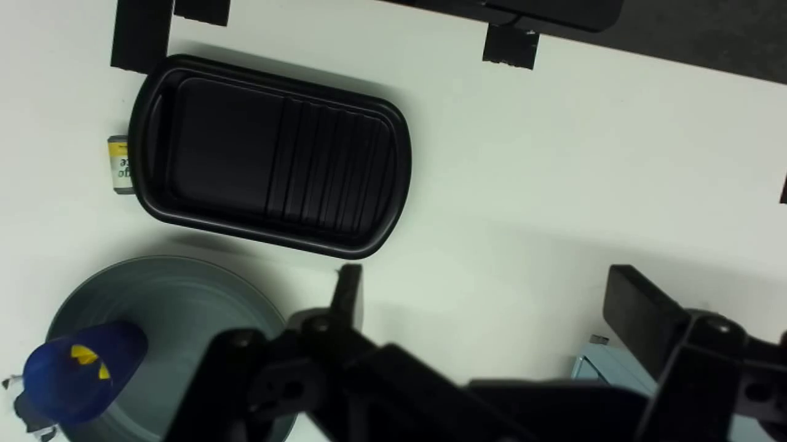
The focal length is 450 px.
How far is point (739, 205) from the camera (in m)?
0.457
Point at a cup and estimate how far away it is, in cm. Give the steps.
Position in the image: (58, 383)
Opposite edges: (74, 333), (101, 412)
Size in pixels = sqrt((101 - 74)^2 + (412 - 333)^2) = 83 px
True size ≈ 7.3 cm
Depth = focal length * true size / size in pixels = 450 * 7.3 / 83 = 39.6 cm
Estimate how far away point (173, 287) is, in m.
0.452
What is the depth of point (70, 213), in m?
0.445
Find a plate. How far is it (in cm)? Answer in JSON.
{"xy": [190, 307], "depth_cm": 46.0}
